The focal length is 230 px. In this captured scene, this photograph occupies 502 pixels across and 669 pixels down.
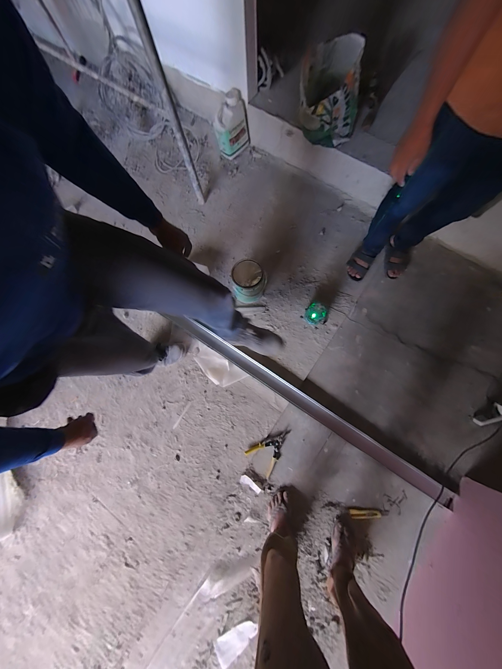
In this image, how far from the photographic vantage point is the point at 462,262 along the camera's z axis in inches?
51.33

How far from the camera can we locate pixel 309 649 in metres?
0.498

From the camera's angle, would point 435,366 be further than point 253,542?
Yes

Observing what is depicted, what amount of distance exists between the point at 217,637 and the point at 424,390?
1420 mm

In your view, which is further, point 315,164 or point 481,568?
point 315,164

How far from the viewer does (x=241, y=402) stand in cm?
116.3

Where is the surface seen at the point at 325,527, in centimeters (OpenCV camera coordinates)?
(33.1, 85.9, 102.5)

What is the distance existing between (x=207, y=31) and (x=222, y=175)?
0.559 meters

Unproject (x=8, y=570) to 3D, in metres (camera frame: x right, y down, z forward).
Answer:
(-1.147, 1.114, 1.087)

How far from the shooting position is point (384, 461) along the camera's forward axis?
1.083 meters

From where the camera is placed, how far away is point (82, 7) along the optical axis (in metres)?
1.330

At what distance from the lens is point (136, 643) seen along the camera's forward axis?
0.977m

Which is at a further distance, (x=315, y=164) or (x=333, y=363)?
(x=315, y=164)

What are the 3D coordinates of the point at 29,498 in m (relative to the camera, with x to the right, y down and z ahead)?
(-1.095, 0.813, 1.138)

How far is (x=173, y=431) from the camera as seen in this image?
115.5 centimetres

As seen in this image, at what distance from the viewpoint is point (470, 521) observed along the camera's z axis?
3.155 feet

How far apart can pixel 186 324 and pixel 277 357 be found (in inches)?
20.57

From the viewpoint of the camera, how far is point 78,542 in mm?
1080

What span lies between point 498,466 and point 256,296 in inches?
57.51

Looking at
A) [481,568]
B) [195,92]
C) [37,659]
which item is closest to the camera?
[481,568]

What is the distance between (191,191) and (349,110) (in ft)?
3.014

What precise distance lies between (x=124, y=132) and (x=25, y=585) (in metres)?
2.502

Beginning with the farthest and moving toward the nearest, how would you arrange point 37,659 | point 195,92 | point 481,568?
point 195,92 > point 37,659 > point 481,568
